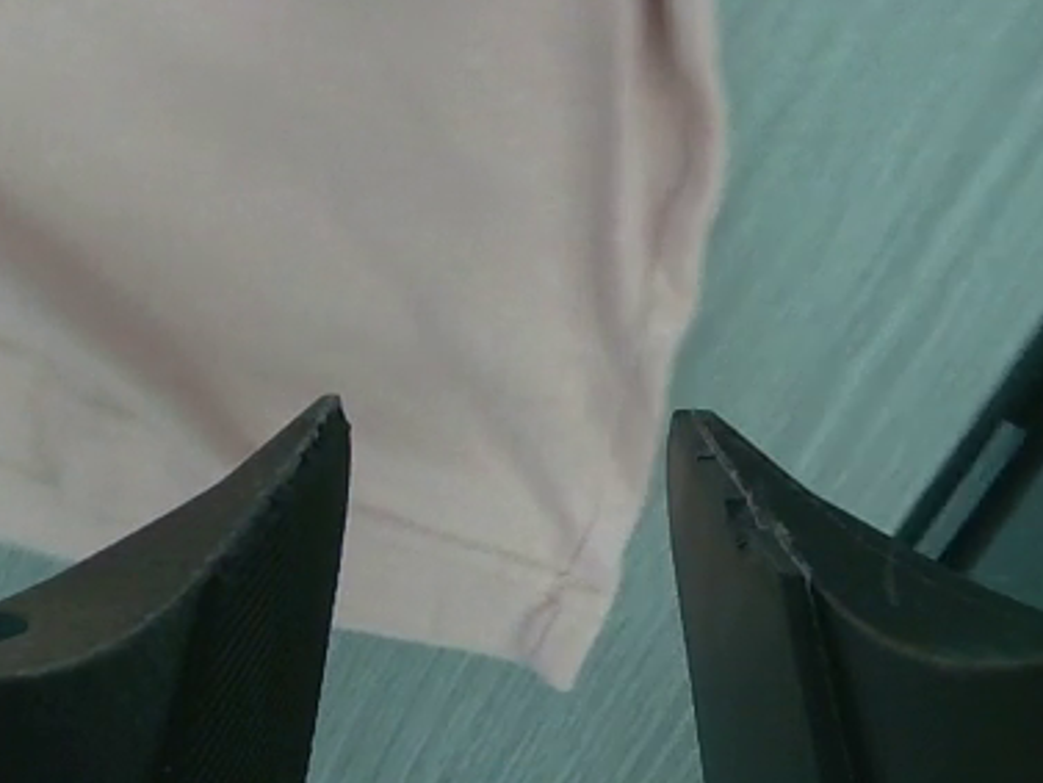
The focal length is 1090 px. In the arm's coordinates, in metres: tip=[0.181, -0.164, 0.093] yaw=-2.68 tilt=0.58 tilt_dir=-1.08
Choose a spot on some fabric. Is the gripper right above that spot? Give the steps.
Fabric: at (189, 42)
Where the gripper would land: (525, 263)
Offset right in the picture ≈ -0.065 m
Offset up in the picture ≈ 0.045 m
Picture right, in the arm's axes = (cos(yaw), sin(yaw)) = (cos(-2.68), sin(-2.68)) = (-0.895, -0.445)
Picture up, in the arm's axes = (-sin(yaw), cos(yaw)) = (0.445, -0.895)
Move = offset right × picture right + offset up × picture up = -0.065 × (-0.895, -0.445) + 0.045 × (0.445, -0.895) = (0.078, -0.011) m
Target = tip + move = (0.181, -0.164) + (0.078, -0.011) = (0.259, -0.175) m
Distance to move = √(0.078² + (-0.011)²) = 0.079 m
Lined up (within 0.02 m)? 0.079 ≥ 0.02, so no
